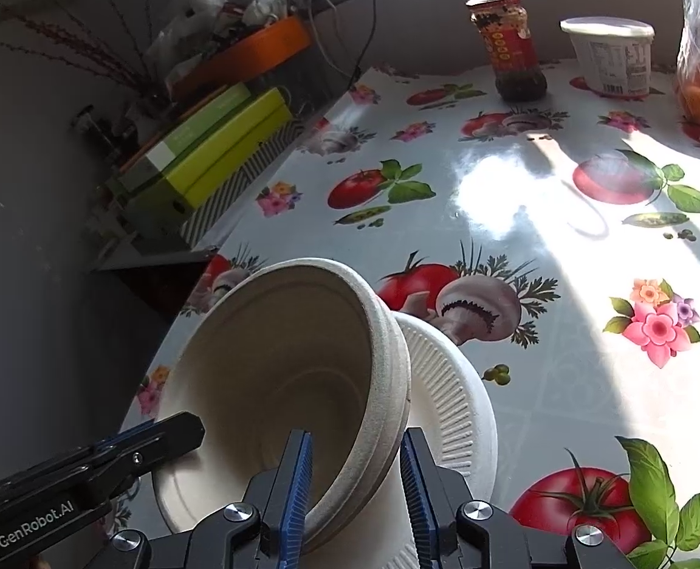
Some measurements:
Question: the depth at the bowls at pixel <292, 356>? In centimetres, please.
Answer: 18.6 cm

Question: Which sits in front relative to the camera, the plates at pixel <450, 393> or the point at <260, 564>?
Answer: the point at <260, 564>

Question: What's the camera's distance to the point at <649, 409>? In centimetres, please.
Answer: 12.4 cm

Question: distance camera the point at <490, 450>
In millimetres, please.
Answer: 122 mm

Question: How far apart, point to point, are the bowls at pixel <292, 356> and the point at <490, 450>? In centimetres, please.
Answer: 10.7 cm

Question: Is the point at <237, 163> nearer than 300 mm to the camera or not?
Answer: no

